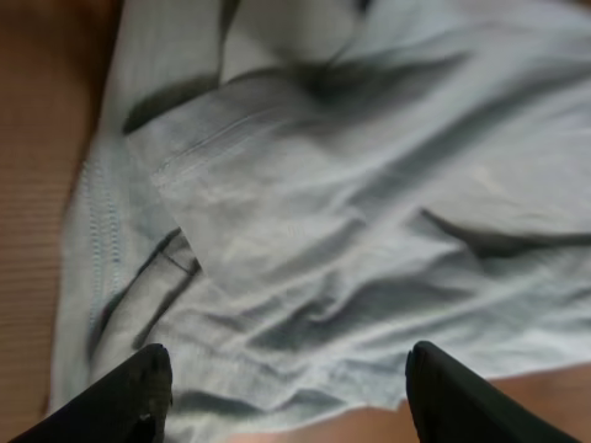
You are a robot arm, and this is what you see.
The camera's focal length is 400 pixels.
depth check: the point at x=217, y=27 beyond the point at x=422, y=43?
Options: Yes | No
No

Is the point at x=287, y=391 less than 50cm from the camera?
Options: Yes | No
Yes

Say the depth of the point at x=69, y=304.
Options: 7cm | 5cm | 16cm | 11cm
16cm

